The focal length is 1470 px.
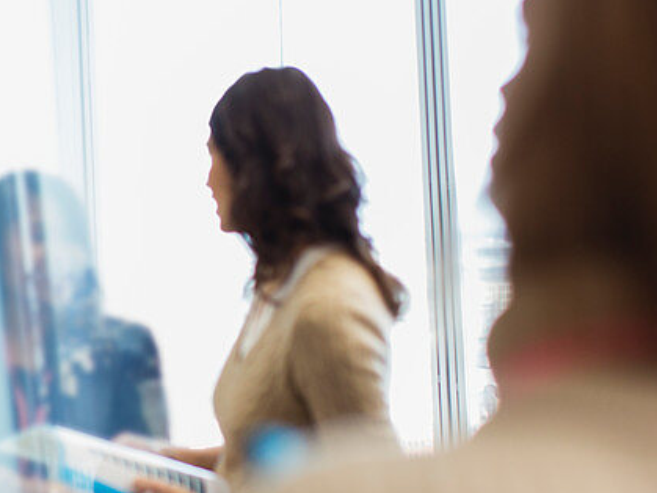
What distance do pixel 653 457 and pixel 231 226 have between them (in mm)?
1933

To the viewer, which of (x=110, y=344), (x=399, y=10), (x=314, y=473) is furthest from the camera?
(x=399, y=10)

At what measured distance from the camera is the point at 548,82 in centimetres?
66

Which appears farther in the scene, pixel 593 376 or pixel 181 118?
pixel 181 118

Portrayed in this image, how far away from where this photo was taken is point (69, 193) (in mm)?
4750

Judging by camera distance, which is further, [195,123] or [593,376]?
[195,123]

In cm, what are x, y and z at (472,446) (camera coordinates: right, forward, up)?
(6, 61, -8)

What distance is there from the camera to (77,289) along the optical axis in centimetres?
463

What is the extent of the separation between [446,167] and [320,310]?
376cm

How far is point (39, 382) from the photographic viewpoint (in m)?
4.21

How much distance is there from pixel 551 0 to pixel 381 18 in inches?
211

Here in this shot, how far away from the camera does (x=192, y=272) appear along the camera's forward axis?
5675mm

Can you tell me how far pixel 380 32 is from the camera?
5.97 meters

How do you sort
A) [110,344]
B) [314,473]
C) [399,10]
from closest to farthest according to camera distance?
[314,473], [110,344], [399,10]

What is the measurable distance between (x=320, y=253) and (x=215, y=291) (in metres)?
3.47

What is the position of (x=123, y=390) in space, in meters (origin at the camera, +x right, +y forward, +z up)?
(-0.70, 5.02, -0.49)

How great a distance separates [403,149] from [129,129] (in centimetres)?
122

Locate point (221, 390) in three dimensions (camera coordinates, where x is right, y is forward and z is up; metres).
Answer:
(-0.17, 2.42, -0.24)

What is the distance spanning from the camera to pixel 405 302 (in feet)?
7.91

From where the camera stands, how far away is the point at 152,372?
18.0ft

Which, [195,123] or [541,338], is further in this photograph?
[195,123]

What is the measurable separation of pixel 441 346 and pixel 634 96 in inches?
216

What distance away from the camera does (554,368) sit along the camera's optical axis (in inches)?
25.4
